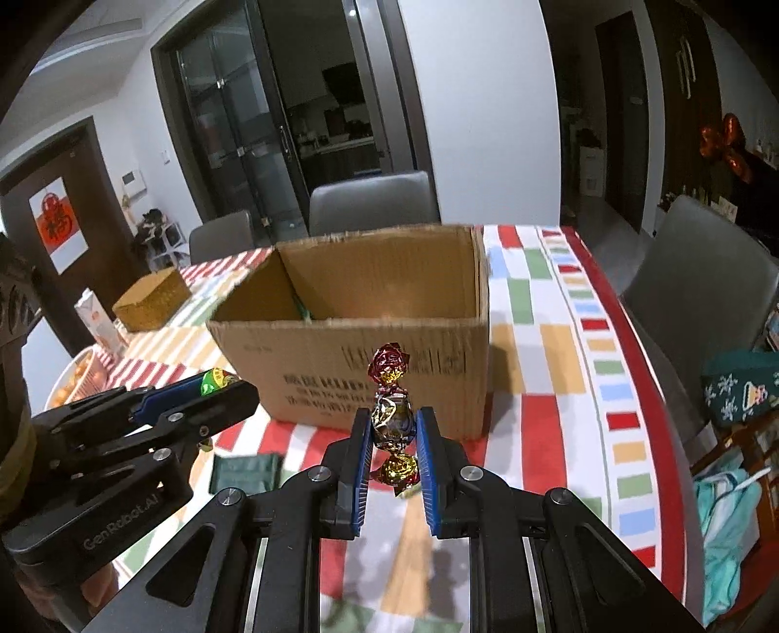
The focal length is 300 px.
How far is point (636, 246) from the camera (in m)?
1.748
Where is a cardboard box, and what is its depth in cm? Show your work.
Location: (412, 287)
Opposite edges: (344, 429), (352, 234)
Size in the image = sqrt((352 - 344)**2 + (429 - 234)**2) = 195 px
Real size ~ 19.9 cm
Depth = focal length * real size / size in the image = 300 * 19.9 / 195 = 30.6 cm
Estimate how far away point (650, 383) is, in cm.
25.0
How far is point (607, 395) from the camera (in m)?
0.261
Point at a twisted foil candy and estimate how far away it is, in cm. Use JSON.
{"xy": [393, 425], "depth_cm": 11.1}
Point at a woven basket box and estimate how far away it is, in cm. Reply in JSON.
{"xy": [152, 300], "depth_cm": 55.2}
